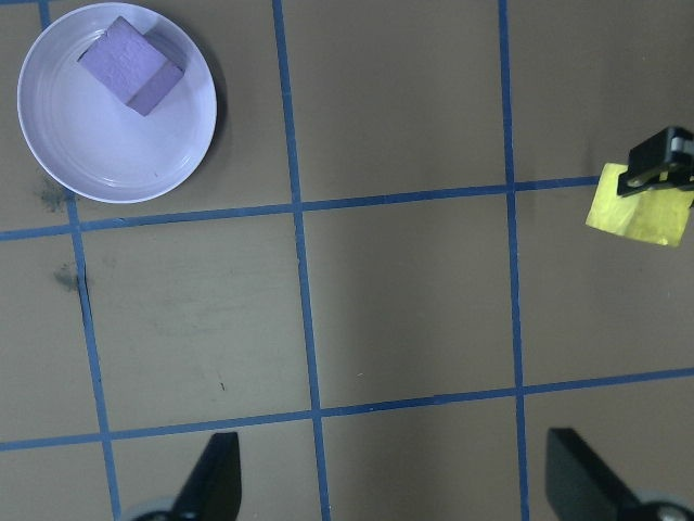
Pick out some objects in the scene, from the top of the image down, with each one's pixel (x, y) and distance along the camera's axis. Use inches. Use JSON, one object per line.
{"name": "purple block", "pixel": [121, 59], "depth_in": 18.5}
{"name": "white plate", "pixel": [97, 147], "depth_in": 20.8}

